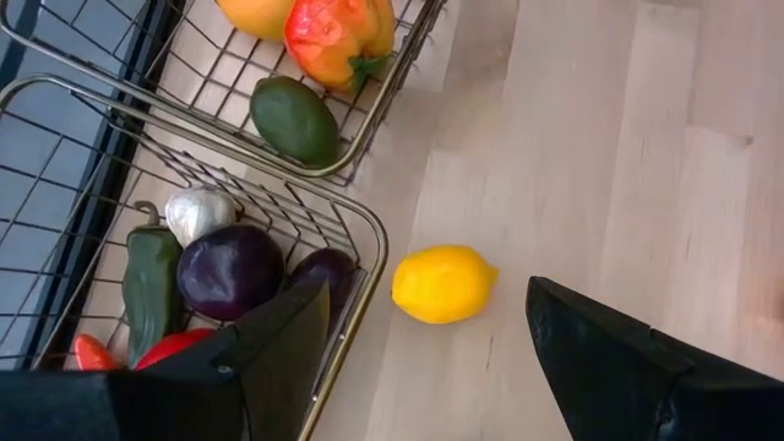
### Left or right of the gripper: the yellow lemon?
right

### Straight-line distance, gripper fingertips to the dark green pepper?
24.3 cm

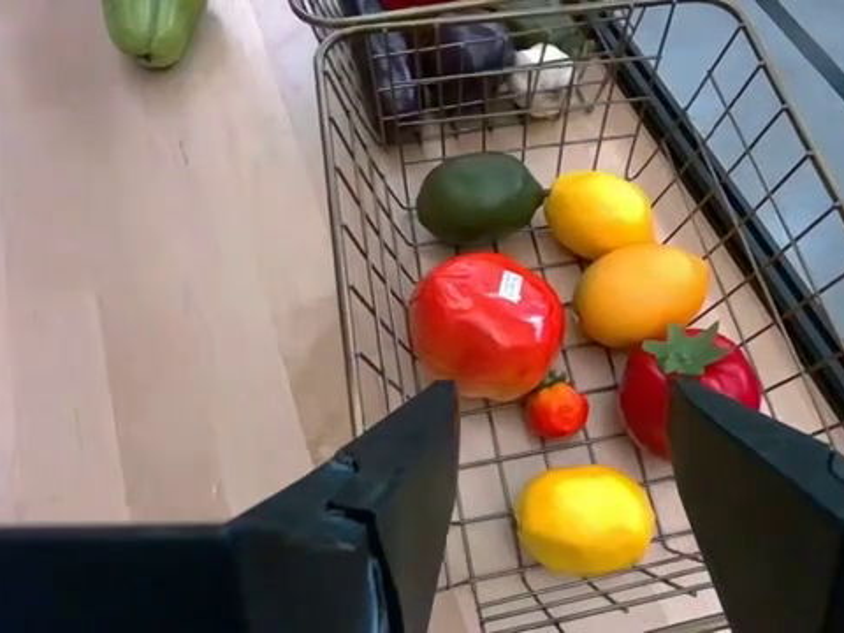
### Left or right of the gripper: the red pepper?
left

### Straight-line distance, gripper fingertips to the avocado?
24.6 cm

